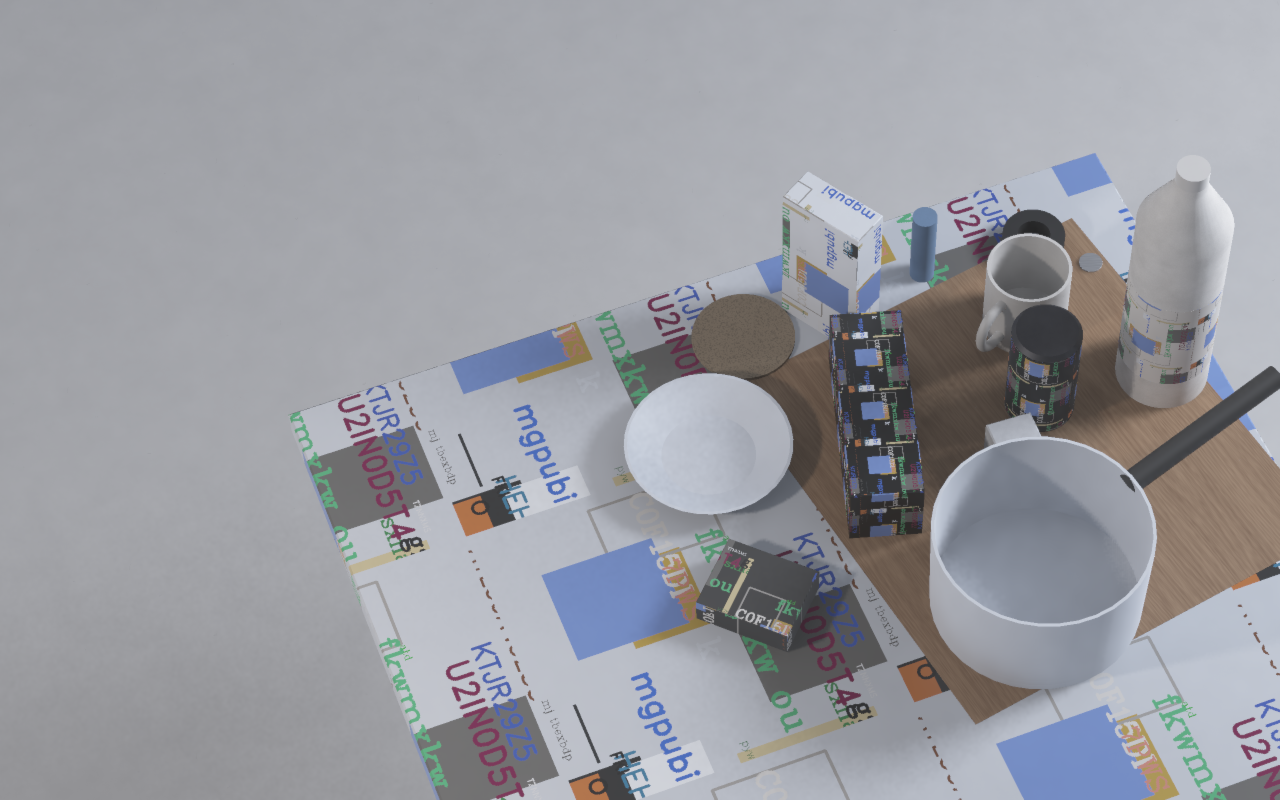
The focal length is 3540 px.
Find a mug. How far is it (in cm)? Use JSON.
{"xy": [1021, 284], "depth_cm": 342.9}
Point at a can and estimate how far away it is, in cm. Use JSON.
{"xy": [1043, 365], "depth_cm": 324.9}
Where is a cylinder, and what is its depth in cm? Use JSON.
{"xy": [923, 244], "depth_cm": 339.5}
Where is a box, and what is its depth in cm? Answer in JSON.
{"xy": [828, 253], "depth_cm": 330.2}
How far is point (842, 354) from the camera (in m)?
3.312
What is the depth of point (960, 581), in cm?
324.7
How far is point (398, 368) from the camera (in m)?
4.282
